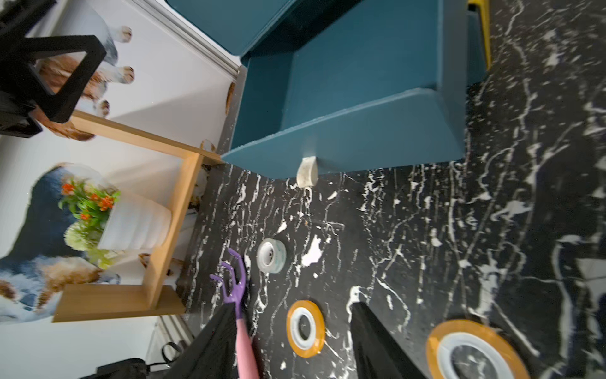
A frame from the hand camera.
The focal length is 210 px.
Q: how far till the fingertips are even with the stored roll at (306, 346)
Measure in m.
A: roughly 0.079 m
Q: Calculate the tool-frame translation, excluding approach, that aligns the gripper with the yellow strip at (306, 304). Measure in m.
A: right by 0.013 m / down by 0.138 m
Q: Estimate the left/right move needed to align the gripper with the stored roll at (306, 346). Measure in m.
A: right by 0.013 m
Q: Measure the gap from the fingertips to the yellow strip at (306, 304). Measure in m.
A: roughly 0.176 m
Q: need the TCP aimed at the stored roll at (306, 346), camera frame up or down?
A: down
